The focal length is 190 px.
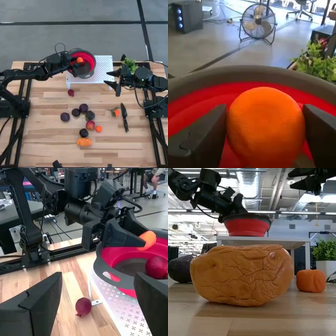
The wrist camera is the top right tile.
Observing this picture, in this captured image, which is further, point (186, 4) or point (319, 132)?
point (186, 4)

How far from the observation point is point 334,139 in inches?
2.90

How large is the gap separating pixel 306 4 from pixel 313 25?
47.7 centimetres

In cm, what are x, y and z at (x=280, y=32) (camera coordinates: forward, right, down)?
(347.1, 53.4, -94.4)

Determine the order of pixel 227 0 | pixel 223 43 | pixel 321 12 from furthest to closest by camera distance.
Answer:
pixel 227 0 > pixel 321 12 > pixel 223 43

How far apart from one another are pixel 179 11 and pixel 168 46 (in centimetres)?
73.9

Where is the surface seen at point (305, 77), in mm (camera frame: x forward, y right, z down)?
(183, 52, -7)

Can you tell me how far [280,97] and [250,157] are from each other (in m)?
0.033

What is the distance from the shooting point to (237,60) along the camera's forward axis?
2.446m

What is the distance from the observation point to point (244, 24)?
3.028 metres

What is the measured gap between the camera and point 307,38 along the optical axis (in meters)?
3.314

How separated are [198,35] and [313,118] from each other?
3.266 m

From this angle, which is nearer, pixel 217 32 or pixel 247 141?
pixel 247 141

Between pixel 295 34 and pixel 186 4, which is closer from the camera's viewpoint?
pixel 186 4

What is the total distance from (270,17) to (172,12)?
1628 millimetres

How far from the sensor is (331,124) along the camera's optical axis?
0.258 ft

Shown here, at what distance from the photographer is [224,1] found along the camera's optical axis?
15.983 feet

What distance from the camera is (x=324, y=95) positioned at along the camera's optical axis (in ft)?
0.573

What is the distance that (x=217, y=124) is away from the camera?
83 mm

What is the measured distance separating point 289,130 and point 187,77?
11.3 centimetres

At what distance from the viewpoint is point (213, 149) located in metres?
0.078

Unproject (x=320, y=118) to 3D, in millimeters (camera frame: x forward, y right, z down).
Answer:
(85, 31, 16)

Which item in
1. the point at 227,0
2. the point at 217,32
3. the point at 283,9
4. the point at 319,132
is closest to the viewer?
the point at 319,132
